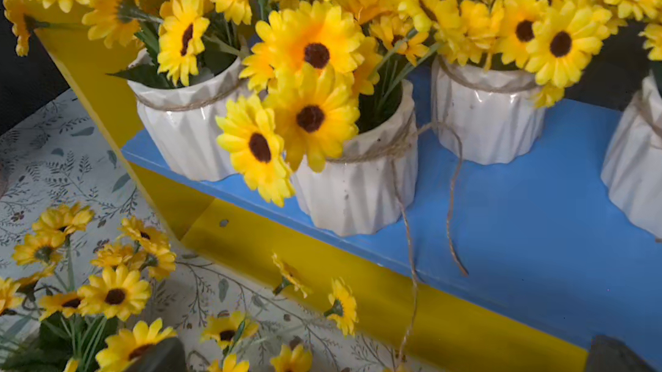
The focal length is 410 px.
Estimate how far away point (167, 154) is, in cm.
31.1
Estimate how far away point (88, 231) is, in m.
0.47
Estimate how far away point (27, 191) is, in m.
0.51
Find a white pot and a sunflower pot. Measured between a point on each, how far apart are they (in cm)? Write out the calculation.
White pot: pixel (497, 121), depth ≈ 29.7 cm
Sunflower pot: pixel (346, 197), depth ≈ 25.8 cm
Gap across the image ≈ 11.4 cm
Depth gap = 29.7 - 25.8 = 3.9 cm
Straight-line distance = sqrt(gap across the image^2 + depth gap^2) = sqrt(11.4^2 + 3.9^2) = 12.0 cm
